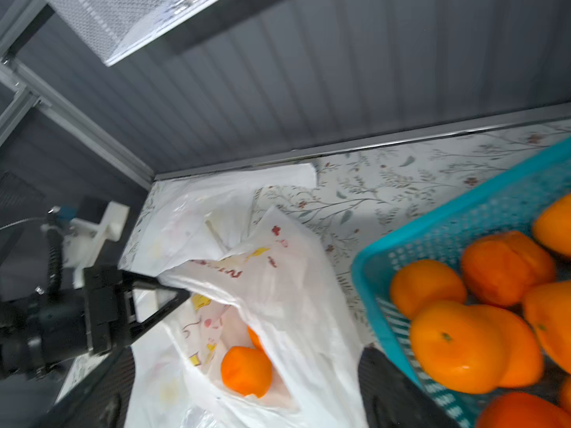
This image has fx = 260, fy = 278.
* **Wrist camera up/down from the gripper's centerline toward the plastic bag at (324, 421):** Down.
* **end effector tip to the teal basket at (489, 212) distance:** 33 cm.
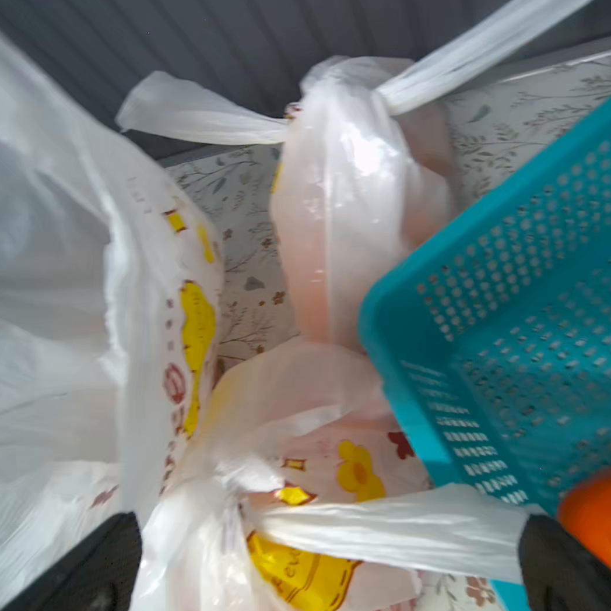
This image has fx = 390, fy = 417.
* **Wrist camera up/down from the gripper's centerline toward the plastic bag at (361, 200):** Up.
